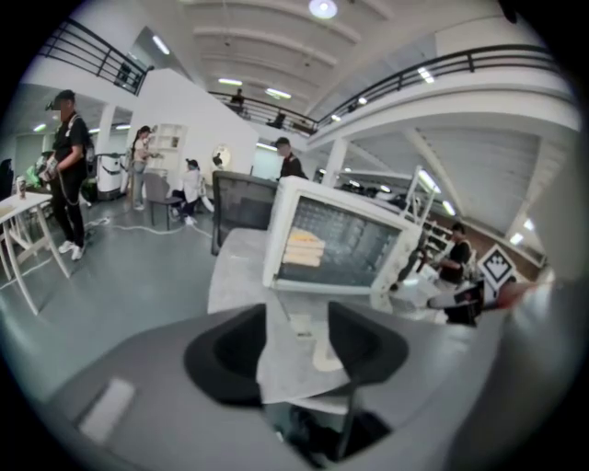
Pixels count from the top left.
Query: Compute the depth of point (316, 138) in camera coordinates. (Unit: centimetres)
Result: about 357 centimetres
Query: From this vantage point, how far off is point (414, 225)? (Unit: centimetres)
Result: about 32 centimetres
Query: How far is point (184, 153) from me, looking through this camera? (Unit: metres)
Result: about 2.37 metres
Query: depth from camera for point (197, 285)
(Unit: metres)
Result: about 1.05 metres
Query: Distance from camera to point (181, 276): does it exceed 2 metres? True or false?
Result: false
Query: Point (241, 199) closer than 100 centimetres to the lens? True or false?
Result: true
